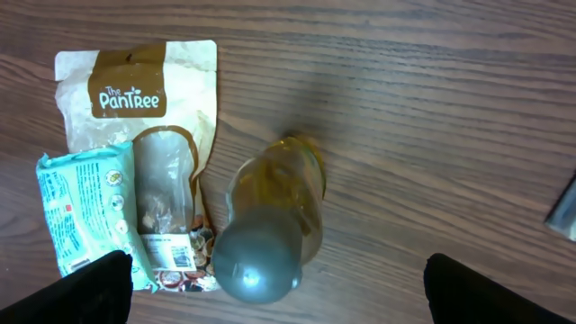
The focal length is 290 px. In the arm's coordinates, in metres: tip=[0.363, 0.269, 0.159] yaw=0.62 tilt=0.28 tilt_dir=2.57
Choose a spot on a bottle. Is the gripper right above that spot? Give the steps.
Bottle: at (268, 242)
Where the gripper would land: (285, 265)
Offset right in the picture ≈ -0.006 m
Offset up in the picture ≈ 0.007 m
Picture right, in the arm's axes = (cos(yaw), sin(yaw)) = (cos(0.62), sin(0.62)) = (0.814, 0.581)
Picture up, in the arm's axes = (-sin(yaw), cos(yaw)) = (-0.581, 0.814)
Move = offset right * picture right + offset up * picture up = -0.006 * (0.814, 0.581) + 0.007 * (-0.581, 0.814) = (-0.009, 0.002) m
New position = tip + move = (0.363, 0.269) + (-0.009, 0.002) = (0.354, 0.271) m
Length of the move = sqrt((-0.009)^2 + 0.002^2) = 0.009 m
Lined up (within 0.02 m)? 0.009 < 0.02, so yes
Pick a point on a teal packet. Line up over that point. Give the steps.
Teal packet: at (86, 178)
Where the gripper would land: (285, 265)
Offset right in the picture ≈ -0.168 m
Offset up in the picture ≈ -0.001 m
Picture right, in the arm's axes = (cos(yaw), sin(yaw)) = (cos(0.62), sin(0.62)) = (0.814, 0.581)
Picture up, in the arm's axes = (-sin(yaw), cos(yaw)) = (-0.581, 0.814)
Move = offset right * picture right + offset up * picture up = -0.168 * (0.814, 0.581) + (-0.001) * (-0.581, 0.814) = (-0.136, -0.098) m
New position = tip + move = (0.363, 0.269) + (-0.136, -0.098) = (0.227, 0.171) m
Length of the move = sqrt((-0.136)^2 + (-0.098)^2) = 0.168 m
Lined up before moving (within 0.02 m)? 0.168 >= 0.02, so no
